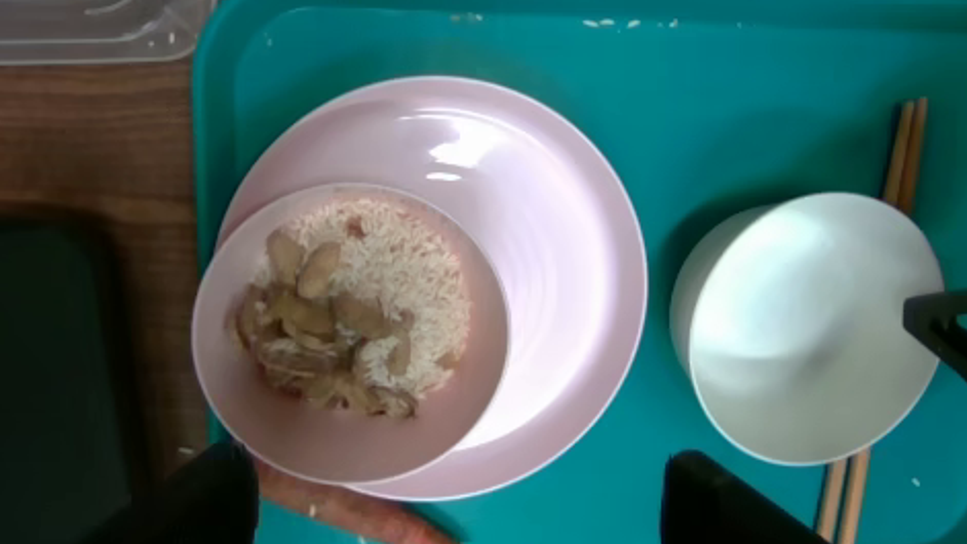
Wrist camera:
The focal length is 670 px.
To aim the arm at the carrot, jog it 4.9 centimeters left and 16.4 centimeters down.
With the gripper as reference, the white dish at <809, 368> sits to the right.
For the fingertips to be even with the white dish at <809, 368>, the arm must advance 19.2 centimeters.
Ignoring sideways offset, the carrot is ahead of the fingertips along the tool axis by 14.0 centimeters.
The picture puts the white plate at <448, 138> at a depth of 28.8 centimeters.
